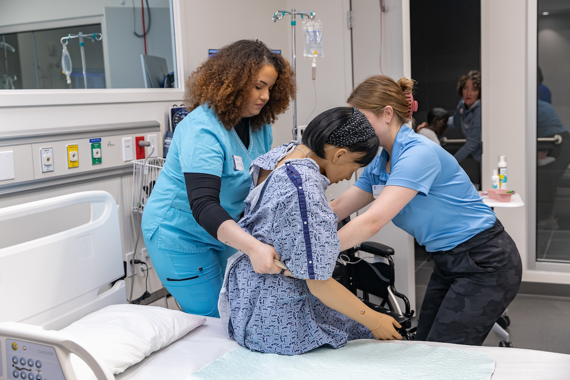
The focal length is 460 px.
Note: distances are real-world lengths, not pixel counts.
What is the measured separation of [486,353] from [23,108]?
6.39ft

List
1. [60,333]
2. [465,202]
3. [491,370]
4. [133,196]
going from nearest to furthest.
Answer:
[60,333]
[491,370]
[465,202]
[133,196]

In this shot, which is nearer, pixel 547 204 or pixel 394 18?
pixel 394 18

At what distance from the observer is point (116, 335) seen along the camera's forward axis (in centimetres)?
137

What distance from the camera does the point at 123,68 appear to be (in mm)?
2566

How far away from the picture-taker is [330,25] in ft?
11.2

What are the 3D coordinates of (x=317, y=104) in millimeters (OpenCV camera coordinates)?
(249, -665, 3555)

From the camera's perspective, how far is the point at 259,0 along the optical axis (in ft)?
11.3

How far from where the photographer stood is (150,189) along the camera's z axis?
2387mm

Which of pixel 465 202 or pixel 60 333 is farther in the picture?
pixel 465 202

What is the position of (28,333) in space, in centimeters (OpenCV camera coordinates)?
(-60, 33, 107)

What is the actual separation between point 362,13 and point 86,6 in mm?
1790

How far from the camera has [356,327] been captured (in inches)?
62.9

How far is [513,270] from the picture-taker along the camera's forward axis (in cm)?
162

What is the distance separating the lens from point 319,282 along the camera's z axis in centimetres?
132

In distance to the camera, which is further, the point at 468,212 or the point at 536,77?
the point at 536,77

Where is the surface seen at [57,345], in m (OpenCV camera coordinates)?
(-0.51, 0.35, 1.03)

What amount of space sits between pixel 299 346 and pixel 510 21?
9.47 feet

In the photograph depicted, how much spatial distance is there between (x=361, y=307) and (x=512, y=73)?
2.58 meters

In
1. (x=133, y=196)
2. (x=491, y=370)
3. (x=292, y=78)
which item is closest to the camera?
(x=491, y=370)

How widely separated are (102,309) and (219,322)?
1.36 feet

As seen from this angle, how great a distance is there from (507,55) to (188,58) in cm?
222

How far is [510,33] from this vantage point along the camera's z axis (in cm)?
322
